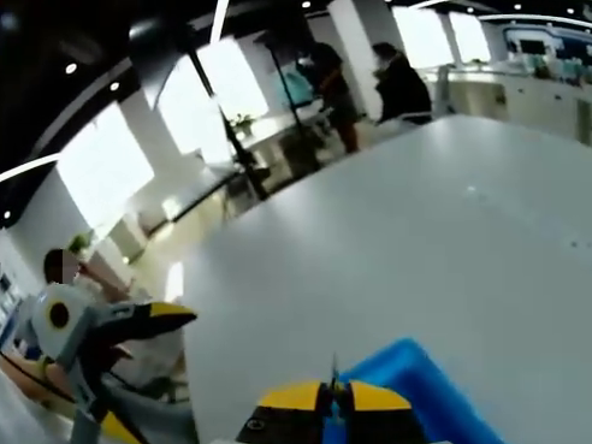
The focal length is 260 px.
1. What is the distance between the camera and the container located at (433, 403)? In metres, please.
0.167 m.
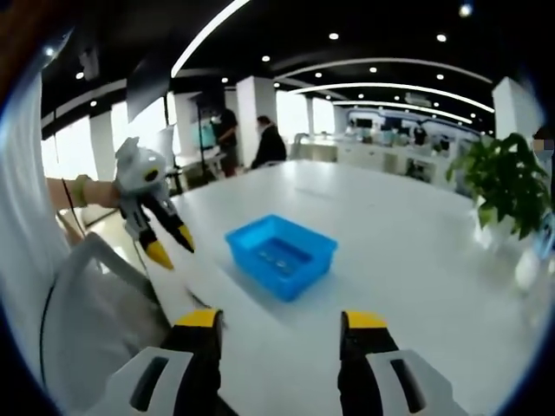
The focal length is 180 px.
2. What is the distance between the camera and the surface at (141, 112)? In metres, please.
0.661 m.
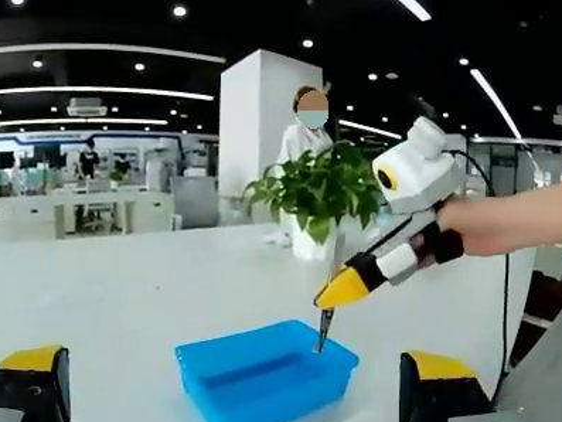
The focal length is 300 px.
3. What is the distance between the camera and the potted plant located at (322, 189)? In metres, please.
0.729 m.
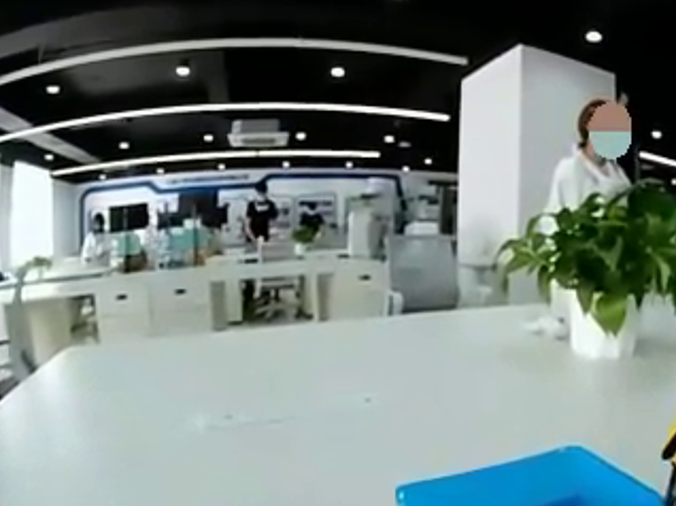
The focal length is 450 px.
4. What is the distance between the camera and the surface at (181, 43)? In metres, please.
3.423 m.
